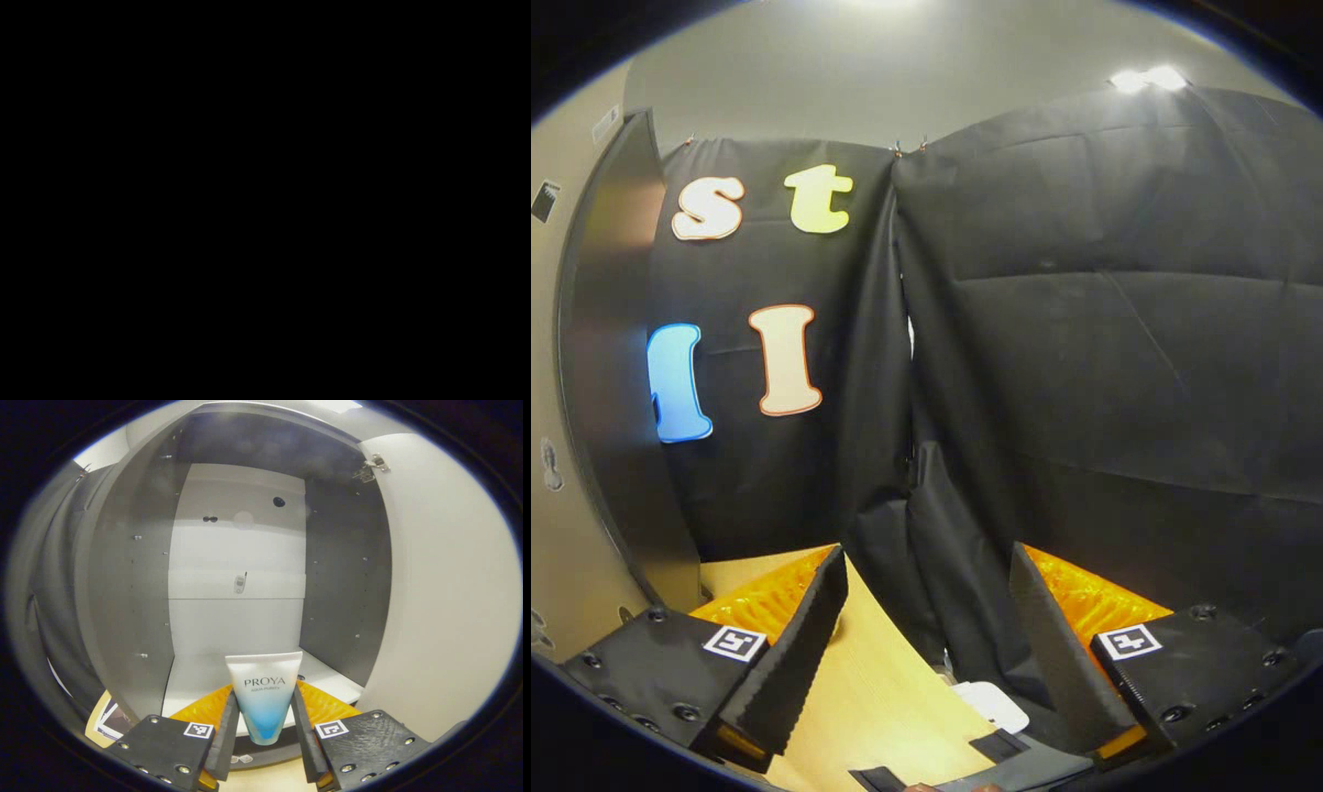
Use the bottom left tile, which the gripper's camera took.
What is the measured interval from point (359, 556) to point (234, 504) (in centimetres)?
29.5

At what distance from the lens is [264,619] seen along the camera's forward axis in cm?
38.9

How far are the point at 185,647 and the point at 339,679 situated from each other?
0.332 meters

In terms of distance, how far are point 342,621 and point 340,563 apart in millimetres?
129

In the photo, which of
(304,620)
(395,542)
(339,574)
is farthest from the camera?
(304,620)

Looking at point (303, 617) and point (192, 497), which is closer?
point (192, 497)

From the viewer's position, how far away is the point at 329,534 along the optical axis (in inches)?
12.88

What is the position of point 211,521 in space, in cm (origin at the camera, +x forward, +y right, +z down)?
(33.8, -10.9, -18.6)

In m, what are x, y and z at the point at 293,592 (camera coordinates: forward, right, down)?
(0.406, 0.075, -0.009)

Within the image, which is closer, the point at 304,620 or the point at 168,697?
the point at 168,697

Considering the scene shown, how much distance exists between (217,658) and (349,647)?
0.896 feet

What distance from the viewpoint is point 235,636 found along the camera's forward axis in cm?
37.2

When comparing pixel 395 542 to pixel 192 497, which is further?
pixel 192 497

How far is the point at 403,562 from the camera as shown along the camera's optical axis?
0.577 ft

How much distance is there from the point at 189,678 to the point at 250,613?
20.0cm

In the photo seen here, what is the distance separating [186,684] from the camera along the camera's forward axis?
25.4 cm

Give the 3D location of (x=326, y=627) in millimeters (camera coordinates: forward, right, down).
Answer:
(353, 139, 77)

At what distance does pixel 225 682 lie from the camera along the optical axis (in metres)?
0.268

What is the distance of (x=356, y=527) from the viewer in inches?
9.92

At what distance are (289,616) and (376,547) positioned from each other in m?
0.261

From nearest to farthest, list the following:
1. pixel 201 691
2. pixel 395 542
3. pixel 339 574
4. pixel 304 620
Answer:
pixel 395 542
pixel 201 691
pixel 339 574
pixel 304 620

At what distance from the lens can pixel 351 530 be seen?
266mm

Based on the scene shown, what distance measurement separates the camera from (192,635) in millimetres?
346
